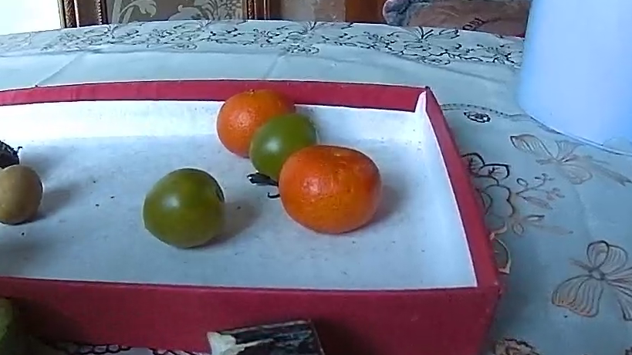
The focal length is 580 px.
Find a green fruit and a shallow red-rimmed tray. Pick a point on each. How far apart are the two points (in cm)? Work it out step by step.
Green fruit: at (184, 206), depth ≈ 22.7 cm
Shallow red-rimmed tray: at (373, 318), depth ≈ 17.6 cm
Offset across the image ≈ 7.9 cm
Depth offset = 22.7 - 17.6 = 5.1 cm
Total distance = √(offset across the image² + depth offset²) = √(7.9² + 5.1²) = 9.4 cm
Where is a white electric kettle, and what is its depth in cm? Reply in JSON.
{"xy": [621, 56], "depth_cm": 32.2}
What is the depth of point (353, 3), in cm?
119.7
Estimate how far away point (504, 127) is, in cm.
36.2
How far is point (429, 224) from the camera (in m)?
0.260
